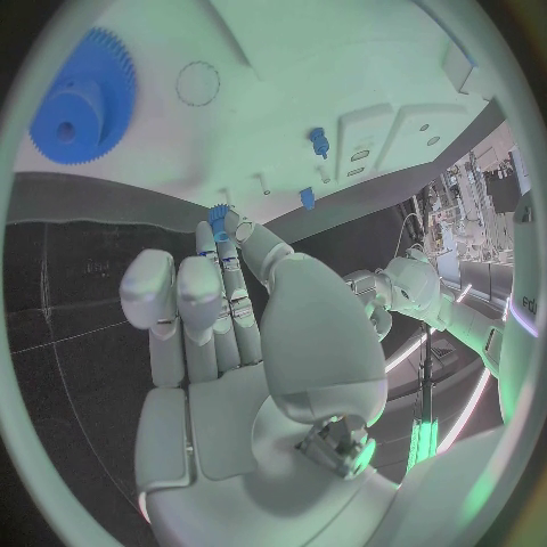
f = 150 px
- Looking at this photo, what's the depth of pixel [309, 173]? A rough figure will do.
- 18 centimetres from the camera.
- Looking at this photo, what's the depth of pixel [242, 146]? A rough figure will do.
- 11 centimetres from the camera.
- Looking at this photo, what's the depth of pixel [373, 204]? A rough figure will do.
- 40 centimetres from the camera.
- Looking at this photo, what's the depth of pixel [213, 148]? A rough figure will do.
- 10 centimetres from the camera.
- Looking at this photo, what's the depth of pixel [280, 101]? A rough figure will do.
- 8 centimetres from the camera.
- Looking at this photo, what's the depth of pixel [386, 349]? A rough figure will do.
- 102 centimetres from the camera.
